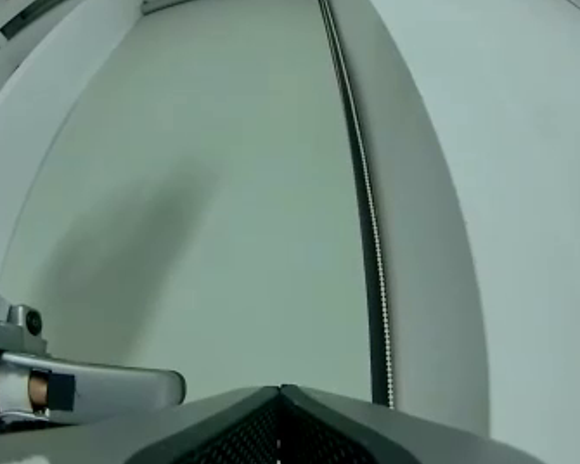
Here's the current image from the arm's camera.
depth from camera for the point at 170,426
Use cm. 6.2
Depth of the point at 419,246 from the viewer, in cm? 25.2
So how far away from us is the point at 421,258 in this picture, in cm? 24.7
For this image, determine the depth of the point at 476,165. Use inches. 6.8
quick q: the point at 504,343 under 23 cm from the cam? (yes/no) Yes
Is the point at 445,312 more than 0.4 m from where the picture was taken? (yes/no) No
